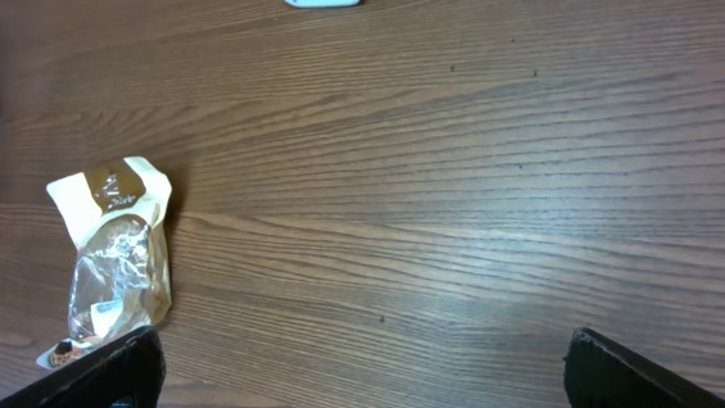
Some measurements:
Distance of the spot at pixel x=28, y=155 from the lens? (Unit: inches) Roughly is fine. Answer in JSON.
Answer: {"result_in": 22}
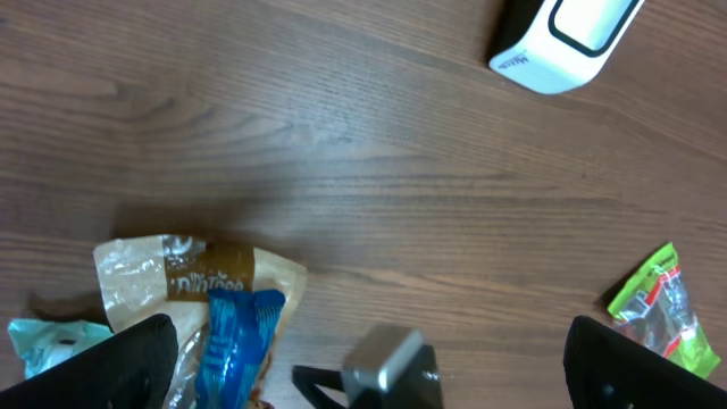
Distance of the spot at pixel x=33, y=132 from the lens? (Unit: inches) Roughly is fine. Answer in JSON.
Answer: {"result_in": 10}
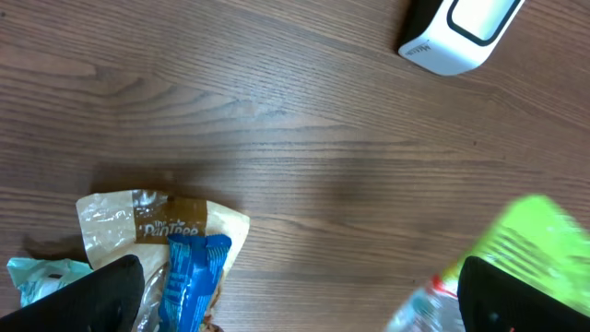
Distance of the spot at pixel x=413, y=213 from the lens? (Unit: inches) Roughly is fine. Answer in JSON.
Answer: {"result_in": 16}
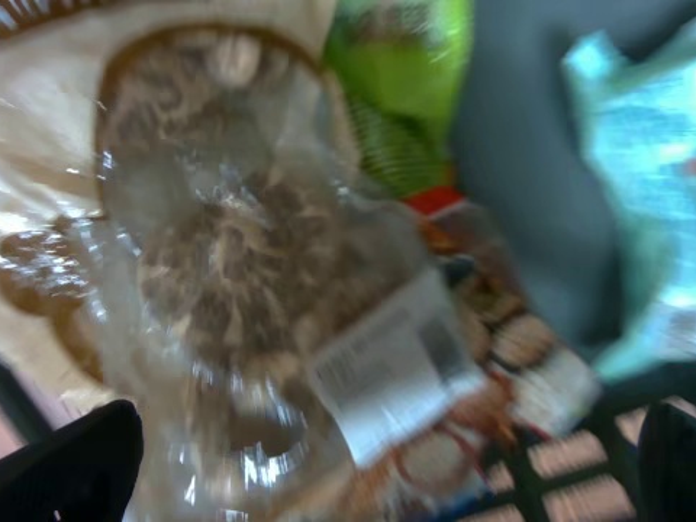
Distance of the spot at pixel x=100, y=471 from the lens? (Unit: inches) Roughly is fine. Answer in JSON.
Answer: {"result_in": 3}
